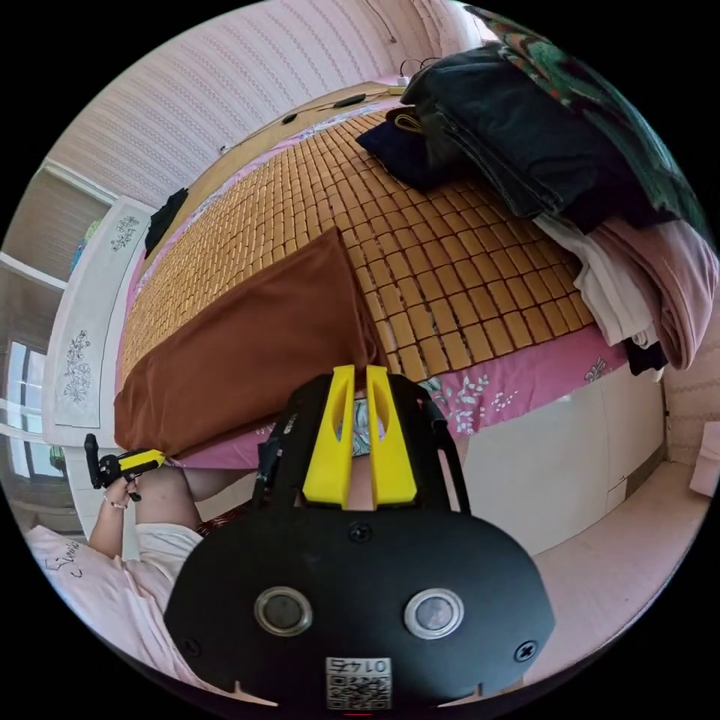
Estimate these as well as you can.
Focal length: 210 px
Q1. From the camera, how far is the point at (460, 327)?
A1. 19.0 cm

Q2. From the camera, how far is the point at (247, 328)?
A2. 26.7 cm

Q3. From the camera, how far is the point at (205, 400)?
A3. 27.8 cm

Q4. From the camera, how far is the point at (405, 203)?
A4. 23.2 cm

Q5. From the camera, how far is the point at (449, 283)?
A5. 19.9 cm

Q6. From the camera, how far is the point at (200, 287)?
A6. 38.3 cm

